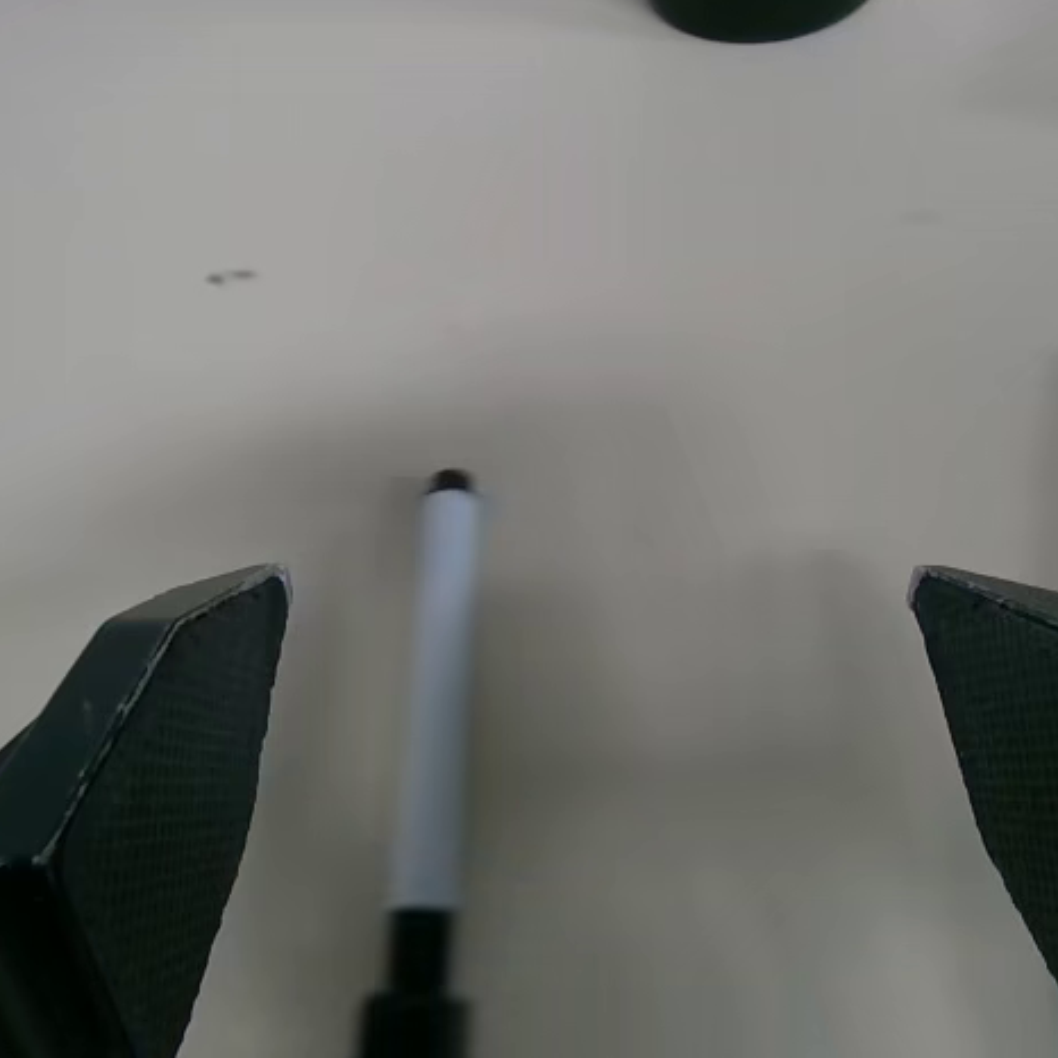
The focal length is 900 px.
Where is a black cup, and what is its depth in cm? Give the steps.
Location: (718, 3)
Edges: (655, 5), (859, 5)
Span in the image = 859 - 655 = 204 px
Real span ≈ 4.6 cm
Depth = focal length * real span / span in the image = 900 * 4.6 / 204 = 20.3 cm
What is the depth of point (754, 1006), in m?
0.094
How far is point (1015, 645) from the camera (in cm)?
8.0
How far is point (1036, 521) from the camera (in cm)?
13.3
